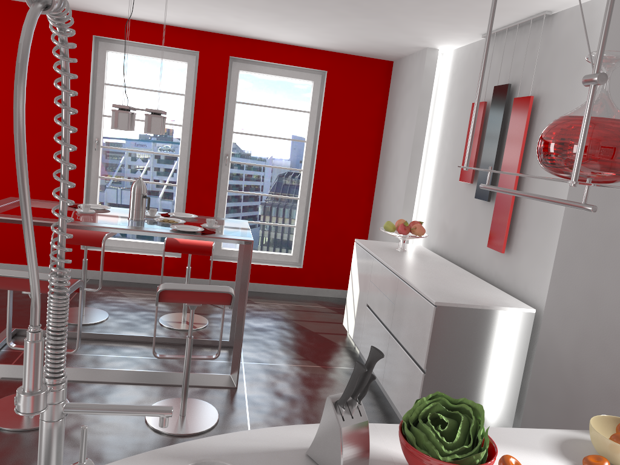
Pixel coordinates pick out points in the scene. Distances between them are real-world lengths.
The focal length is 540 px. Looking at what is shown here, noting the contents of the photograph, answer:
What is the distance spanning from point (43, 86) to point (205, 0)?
2.11m

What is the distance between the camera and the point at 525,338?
10.0ft

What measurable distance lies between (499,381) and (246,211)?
3.42 meters

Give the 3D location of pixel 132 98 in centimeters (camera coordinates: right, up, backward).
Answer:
(-178, 135, -540)

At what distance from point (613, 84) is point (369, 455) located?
2051mm

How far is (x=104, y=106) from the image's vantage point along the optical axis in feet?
17.6

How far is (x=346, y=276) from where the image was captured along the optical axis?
19.6 feet

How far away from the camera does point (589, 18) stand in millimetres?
2937

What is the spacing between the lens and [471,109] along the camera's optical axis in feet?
13.4

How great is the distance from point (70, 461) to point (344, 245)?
379 centimetres

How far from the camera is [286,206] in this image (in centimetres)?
585

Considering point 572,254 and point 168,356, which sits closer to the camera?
point 572,254

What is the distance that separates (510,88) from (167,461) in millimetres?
3256

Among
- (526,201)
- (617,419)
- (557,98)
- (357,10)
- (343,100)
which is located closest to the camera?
(617,419)

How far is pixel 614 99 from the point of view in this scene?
2395mm

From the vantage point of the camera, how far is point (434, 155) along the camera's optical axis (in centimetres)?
487

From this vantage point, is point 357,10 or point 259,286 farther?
point 259,286

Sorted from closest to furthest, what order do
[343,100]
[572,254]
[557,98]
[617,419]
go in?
[617,419] < [572,254] < [557,98] < [343,100]

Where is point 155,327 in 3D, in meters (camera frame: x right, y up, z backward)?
(-0.90, -0.56, -3.13)

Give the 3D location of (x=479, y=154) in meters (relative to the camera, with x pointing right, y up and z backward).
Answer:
(1.27, 0.58, -4.03)

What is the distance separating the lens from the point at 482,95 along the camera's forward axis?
13.3 feet

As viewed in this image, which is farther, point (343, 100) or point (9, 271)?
point (343, 100)

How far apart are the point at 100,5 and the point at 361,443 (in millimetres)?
4661
